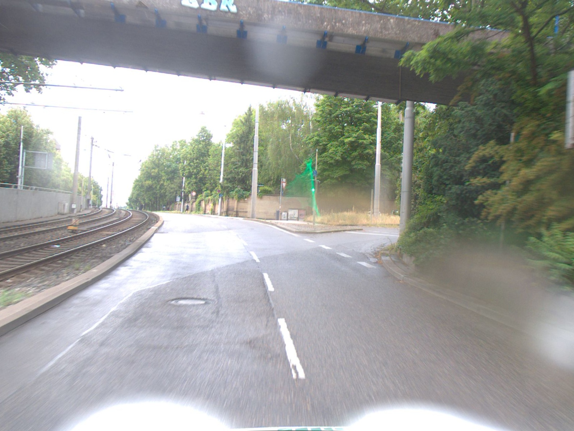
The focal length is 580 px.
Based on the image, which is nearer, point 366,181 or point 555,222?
point 555,222

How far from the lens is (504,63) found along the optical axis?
32.5 ft

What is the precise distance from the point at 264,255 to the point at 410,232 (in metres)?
5.25

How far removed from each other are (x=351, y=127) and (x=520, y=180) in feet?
173

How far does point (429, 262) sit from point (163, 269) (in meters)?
6.33

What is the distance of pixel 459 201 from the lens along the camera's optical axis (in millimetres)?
13122

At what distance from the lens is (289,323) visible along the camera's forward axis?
8225 millimetres

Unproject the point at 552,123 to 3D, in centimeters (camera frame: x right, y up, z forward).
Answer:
(434, 144, 943)

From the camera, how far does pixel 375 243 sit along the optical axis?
24841mm

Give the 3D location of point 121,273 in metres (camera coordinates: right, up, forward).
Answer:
(-3.74, -1.25, 13.10)

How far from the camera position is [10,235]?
79.3ft

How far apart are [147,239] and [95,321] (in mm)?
13311

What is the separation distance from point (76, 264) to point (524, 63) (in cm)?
1166

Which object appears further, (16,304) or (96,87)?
(96,87)

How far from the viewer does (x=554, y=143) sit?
917cm

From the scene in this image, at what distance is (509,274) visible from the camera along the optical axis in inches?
384

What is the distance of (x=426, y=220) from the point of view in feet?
65.2

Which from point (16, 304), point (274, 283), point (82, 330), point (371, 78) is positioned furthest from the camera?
point (371, 78)

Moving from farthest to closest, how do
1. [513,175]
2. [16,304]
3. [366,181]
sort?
[366,181] > [513,175] > [16,304]

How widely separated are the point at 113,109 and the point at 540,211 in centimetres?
1890

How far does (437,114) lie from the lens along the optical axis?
23.1 meters

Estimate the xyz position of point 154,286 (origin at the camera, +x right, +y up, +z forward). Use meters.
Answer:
(-2.62, -1.33, 11.48)
